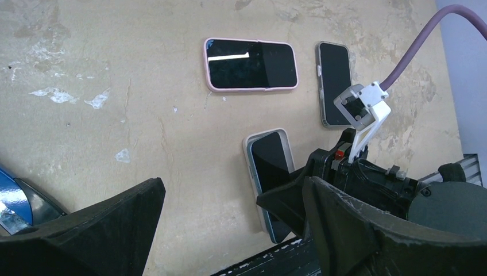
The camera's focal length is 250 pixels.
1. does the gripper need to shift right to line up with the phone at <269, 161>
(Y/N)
Y
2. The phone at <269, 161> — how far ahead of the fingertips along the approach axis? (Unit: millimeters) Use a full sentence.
The remaining forward travel before the fingers are even with the phone at <269, 161> is 142 millimeters.
